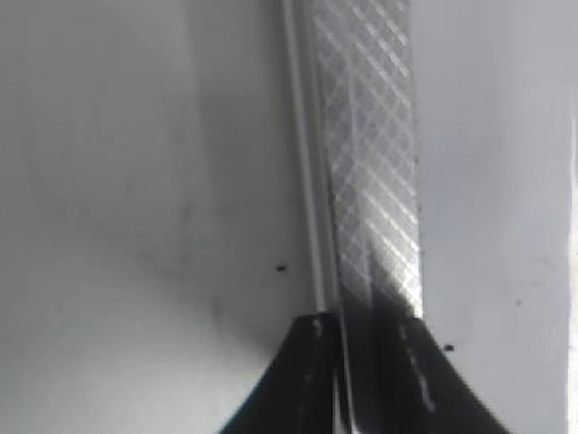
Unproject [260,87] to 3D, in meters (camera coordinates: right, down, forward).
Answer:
(-0.004, -0.020, 0.108)

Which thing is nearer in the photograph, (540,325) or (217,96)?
(217,96)

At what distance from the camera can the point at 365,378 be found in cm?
11.9

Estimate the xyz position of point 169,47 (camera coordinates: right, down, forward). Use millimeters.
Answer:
(-17, -24, 103)

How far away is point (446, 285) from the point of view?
12.3 cm

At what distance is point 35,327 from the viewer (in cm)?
11.6

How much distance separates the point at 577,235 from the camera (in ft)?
0.415

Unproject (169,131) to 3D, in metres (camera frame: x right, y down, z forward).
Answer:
(-0.018, -0.013, 0.108)

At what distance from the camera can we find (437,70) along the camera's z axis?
10.9cm

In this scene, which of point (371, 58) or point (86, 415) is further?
point (86, 415)

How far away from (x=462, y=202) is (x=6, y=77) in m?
0.072

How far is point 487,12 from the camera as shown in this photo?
108 mm

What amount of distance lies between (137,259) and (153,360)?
0.71 inches

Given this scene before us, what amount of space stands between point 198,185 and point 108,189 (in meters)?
0.013

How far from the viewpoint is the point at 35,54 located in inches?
3.92

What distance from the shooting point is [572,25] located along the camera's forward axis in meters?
0.112

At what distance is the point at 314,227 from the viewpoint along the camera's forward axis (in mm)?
116

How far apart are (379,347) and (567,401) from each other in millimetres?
48

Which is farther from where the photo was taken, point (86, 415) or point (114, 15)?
point (86, 415)

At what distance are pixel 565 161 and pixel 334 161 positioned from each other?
4.4 centimetres
